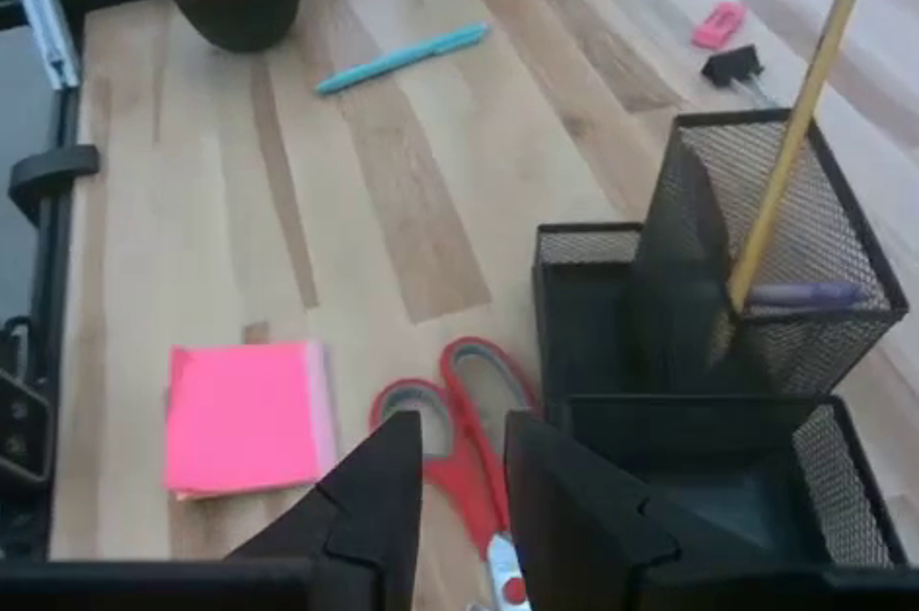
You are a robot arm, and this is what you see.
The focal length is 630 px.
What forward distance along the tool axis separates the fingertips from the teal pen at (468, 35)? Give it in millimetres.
about 416 mm
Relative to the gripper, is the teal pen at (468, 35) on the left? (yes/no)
no
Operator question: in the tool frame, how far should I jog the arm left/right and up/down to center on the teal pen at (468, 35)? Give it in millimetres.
right 35 mm, up 92 mm
